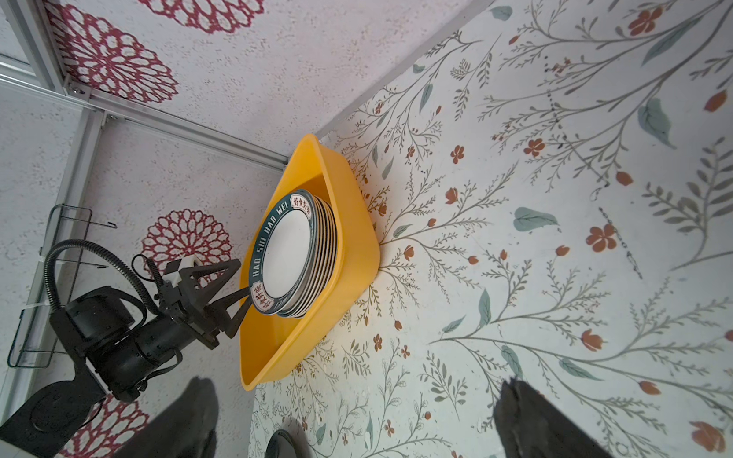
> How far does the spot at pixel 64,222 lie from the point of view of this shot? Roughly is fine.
50 centimetres
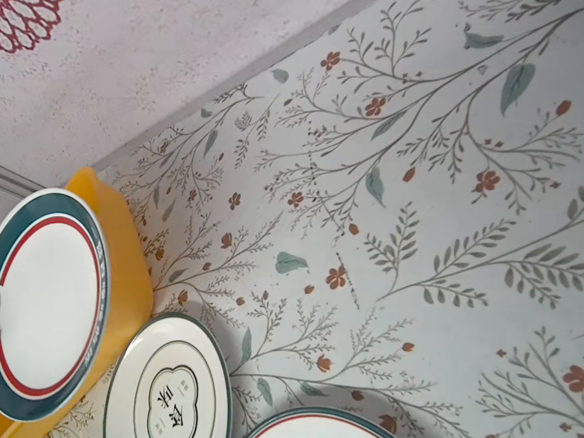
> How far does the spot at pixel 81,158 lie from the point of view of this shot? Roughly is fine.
70 centimetres
